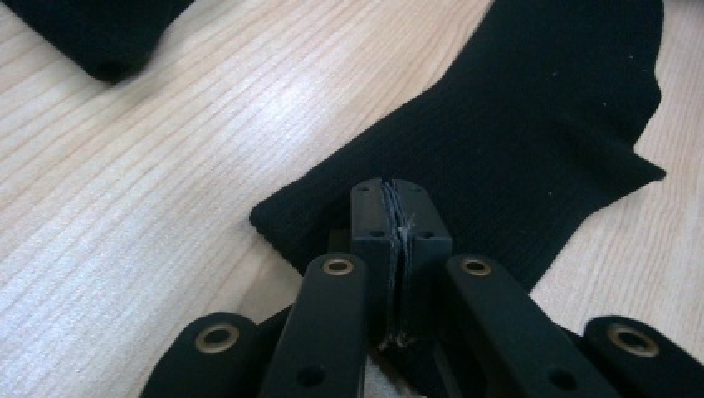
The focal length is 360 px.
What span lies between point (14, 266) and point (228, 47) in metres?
0.094

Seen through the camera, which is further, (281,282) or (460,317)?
(281,282)

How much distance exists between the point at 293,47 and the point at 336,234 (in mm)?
88

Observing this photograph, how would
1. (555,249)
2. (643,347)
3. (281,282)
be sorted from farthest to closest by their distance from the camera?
1. (555,249)
2. (281,282)
3. (643,347)

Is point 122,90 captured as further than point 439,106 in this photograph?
No

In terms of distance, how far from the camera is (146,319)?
9.2 cm

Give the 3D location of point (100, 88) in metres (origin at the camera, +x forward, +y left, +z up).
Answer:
(0.117, 0.082, 0.036)

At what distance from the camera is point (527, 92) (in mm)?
151

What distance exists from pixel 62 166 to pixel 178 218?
0.037m

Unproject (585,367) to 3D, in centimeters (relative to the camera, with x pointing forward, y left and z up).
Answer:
(4.7, -3.1, -2.2)

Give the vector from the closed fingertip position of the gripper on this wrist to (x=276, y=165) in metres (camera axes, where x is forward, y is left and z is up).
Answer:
(0.004, 0.034, 0.019)

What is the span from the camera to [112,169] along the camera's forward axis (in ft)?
0.350

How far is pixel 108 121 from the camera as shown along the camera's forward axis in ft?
0.370

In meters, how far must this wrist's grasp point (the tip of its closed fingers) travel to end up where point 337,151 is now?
0.029

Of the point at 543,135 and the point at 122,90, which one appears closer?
the point at 122,90

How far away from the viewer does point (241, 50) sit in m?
0.135

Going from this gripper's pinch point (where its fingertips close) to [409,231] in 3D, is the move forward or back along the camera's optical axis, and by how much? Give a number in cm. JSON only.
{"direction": "back", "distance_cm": 3.7}

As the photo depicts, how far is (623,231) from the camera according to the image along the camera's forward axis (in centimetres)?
13.4

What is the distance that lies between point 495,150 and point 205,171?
100mm

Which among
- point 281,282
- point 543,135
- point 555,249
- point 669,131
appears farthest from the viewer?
point 669,131

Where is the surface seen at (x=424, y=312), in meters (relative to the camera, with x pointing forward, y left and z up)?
(0.078, -0.016, -0.024)

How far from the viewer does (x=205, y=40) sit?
13.3 cm

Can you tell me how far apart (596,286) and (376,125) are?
0.094 m

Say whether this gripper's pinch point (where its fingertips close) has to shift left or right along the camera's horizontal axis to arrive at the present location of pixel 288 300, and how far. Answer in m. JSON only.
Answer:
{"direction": "left", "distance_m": 0.028}

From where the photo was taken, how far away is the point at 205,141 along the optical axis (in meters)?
0.116

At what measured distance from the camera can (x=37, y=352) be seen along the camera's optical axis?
85 millimetres
